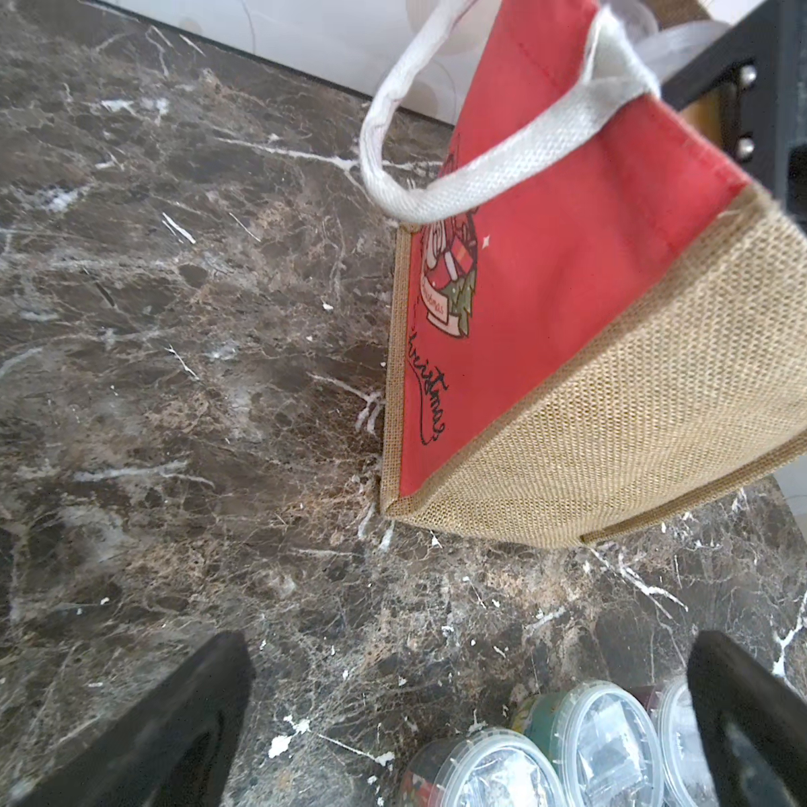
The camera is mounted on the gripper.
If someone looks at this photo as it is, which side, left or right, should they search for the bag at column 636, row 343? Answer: right
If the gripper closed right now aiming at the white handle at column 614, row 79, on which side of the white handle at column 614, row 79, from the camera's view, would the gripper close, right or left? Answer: left
